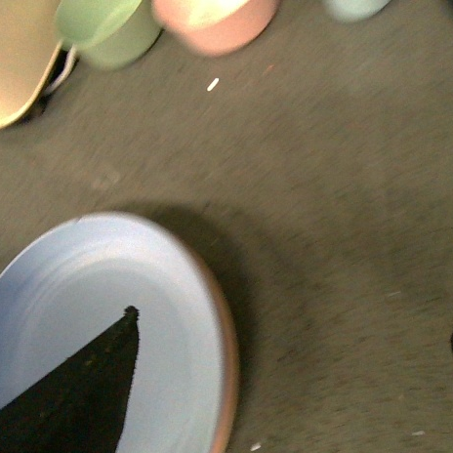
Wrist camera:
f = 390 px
> Which way, and how far, should the hand shift sideways to be centered on the pale plate seen at (69, 285) (m)?
The side offset from the fingertips to the pale plate seen at (69, 285) works out to 0.161 meters to the left.
> How far forward is the pale plate seen at (69, 285), measured from the fingertips along where the gripper points (m)?
The along-axis distance from the fingertips to the pale plate seen at (69, 285) works out to 0.173 meters.
